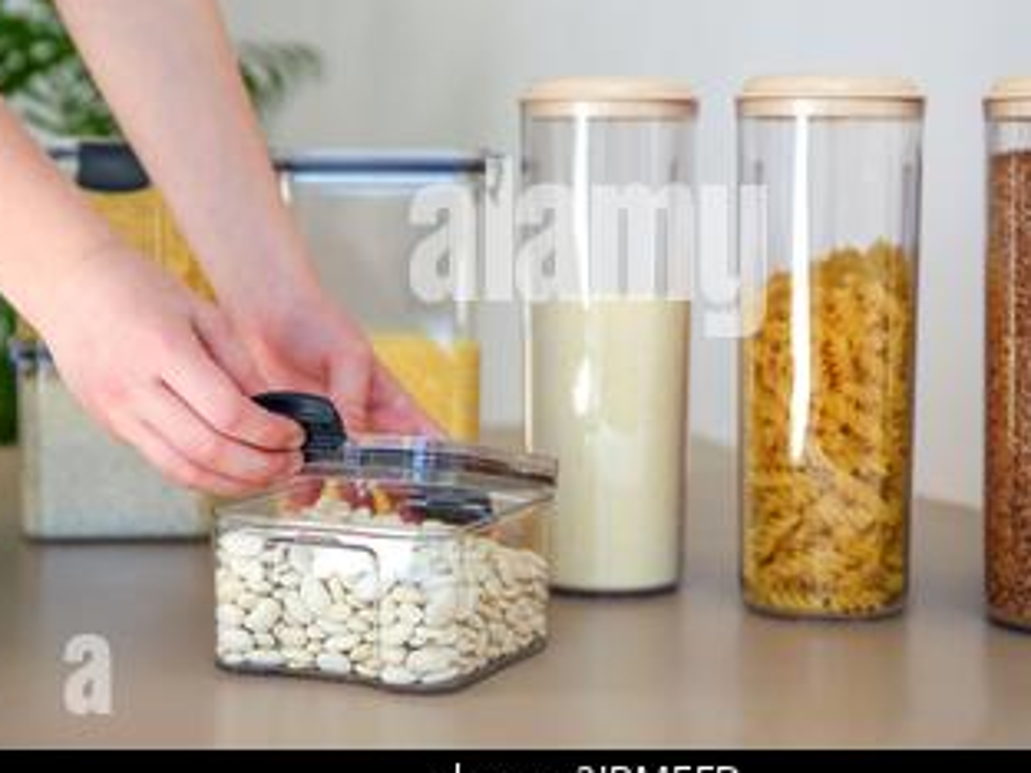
Input: Depth of the white container in background located at (609,325) from the viewer? Answer in a sentence.
Output: It's about 1.7 m away.
Input: Checking: how far is the jar with spiral pasta located at (831,341) from my camera right now? Tell me briefly.
Output: Maybe 1.6 m.
Input: How far is the square glass container located at (388,566) away from the white container in background located at (609,325)? Answer in a sentence.
Output: It comes to 0.3 m.
Input: Report the depth value at the square glass container located at (388,566). Tell me briefly.
Output: 1.5 m from the camera.
